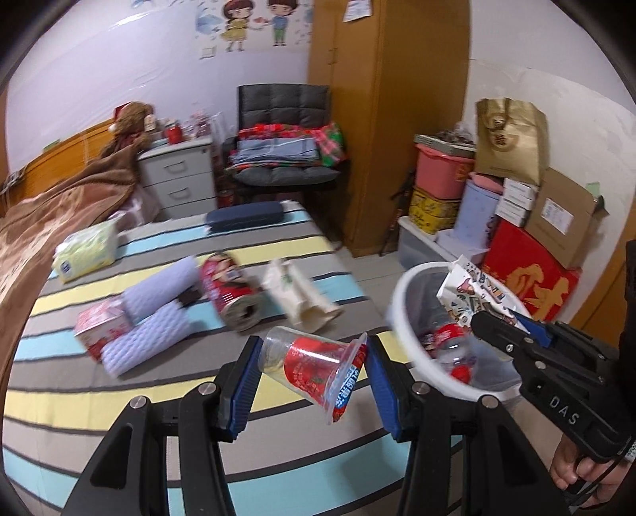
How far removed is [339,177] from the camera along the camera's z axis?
109.8 centimetres

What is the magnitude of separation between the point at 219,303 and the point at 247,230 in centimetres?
21.0

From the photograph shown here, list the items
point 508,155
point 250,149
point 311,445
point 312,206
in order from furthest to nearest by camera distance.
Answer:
point 312,206 > point 250,149 > point 508,155 > point 311,445

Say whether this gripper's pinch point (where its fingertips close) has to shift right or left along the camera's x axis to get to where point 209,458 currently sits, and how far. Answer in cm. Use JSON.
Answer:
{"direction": "left", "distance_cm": 2.7}

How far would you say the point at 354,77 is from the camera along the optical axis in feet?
2.48

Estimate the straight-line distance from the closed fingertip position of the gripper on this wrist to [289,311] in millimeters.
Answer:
107

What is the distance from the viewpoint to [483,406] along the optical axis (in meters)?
0.06

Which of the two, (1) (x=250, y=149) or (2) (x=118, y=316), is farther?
(1) (x=250, y=149)

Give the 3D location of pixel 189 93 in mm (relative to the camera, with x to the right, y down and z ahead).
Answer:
(-736, -1082, 980)

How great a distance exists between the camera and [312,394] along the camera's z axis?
98 mm

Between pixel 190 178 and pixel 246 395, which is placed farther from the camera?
pixel 190 178

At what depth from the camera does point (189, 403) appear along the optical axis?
0.06 m

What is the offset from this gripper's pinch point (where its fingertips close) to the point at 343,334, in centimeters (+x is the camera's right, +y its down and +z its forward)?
(3.0, 2.4, 11.9)

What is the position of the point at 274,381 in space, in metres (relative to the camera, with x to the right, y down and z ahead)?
(-0.037, 0.094, 0.204)

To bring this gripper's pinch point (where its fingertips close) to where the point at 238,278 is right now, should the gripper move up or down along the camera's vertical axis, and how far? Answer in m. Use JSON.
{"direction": "up", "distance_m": 0.034}

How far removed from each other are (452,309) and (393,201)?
1.00 meters

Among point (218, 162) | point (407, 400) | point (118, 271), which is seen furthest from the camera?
point (218, 162)

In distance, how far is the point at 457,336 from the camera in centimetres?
30.3

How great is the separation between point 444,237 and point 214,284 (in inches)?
36.81

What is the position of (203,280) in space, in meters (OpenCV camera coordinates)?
(-0.124, 0.003, 0.253)

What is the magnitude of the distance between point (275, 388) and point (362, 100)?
101.6 centimetres

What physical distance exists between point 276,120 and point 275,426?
1193mm

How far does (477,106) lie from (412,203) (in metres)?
0.56

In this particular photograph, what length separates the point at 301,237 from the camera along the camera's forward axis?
0.39m

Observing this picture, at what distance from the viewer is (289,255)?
35.3cm

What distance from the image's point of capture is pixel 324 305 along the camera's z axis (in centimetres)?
26.5
